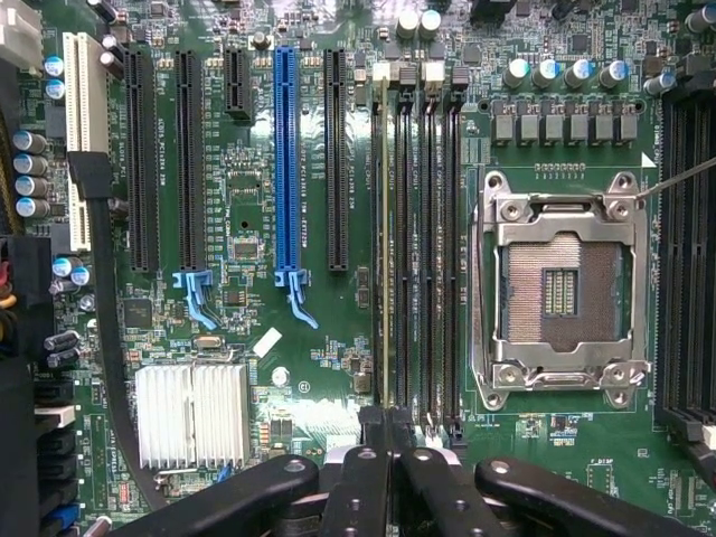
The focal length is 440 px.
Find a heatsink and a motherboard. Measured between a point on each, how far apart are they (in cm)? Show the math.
Heatsink: pixel (192, 407), depth ≈ 18.6 cm
Motherboard: pixel (376, 201), depth ≈ 18.9 cm
Offset across the image ≈ 11.7 cm
Depth offset = 18.9 − 18.6 = 0.3 cm
Distance = √(offset across the image² + depth offset²) = √(11.7² + 0.3²) = 11.7 cm
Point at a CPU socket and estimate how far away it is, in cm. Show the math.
Position in the image: (557, 280)
Edges: (558, 194), (560, 389)
Size in pixels = √((560 − 558)² + (389 − 194)²) = 195 px
Real size ≈ 8.4 cm
Distance = focal length × real size ÷ size in pixels = 440 × 8.4 ÷ 195 = 19.0 cm
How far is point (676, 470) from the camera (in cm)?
19.8
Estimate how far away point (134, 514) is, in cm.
19.7
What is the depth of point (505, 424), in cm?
19.5
